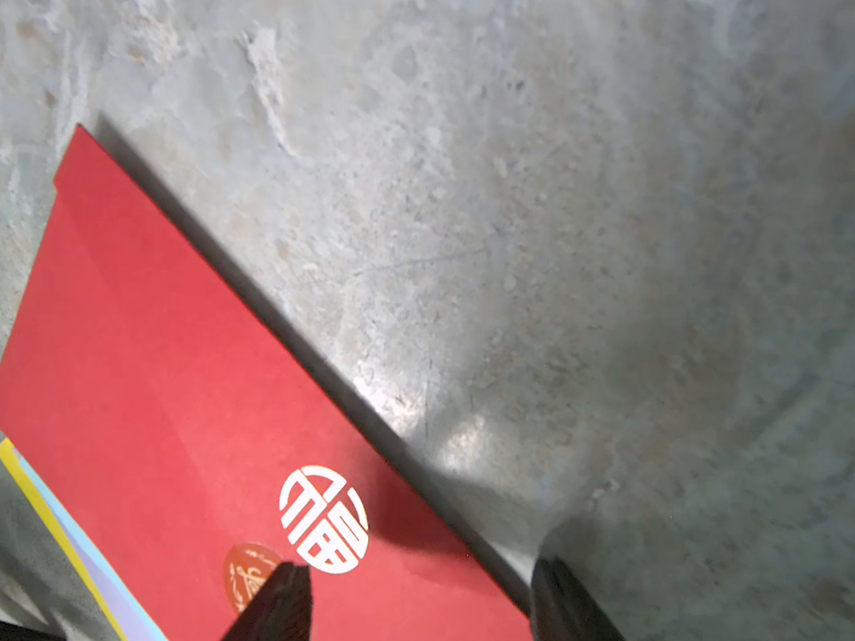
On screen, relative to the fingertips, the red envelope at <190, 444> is higher.
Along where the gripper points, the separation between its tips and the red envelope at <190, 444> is 42 millimeters.
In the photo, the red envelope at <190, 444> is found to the left of the gripper.
